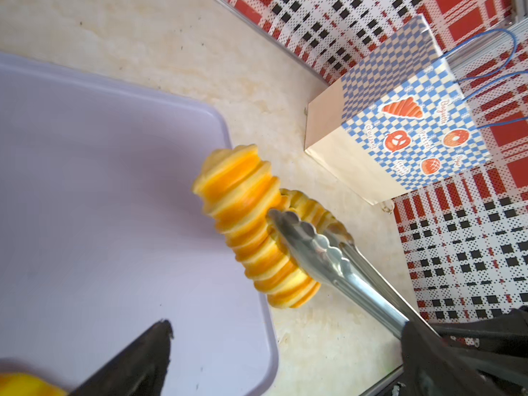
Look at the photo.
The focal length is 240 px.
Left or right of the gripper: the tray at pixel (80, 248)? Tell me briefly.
Looks like left.

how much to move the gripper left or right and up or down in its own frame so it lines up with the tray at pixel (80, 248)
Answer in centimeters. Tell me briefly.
Go 19.0 cm to the left and 5.5 cm down.

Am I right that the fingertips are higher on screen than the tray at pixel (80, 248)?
No.

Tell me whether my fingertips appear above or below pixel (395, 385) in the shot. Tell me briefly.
In the shot, the fingertips are above pixel (395, 385).

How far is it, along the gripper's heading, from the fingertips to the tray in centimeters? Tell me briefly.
Roughly 12.4 cm.

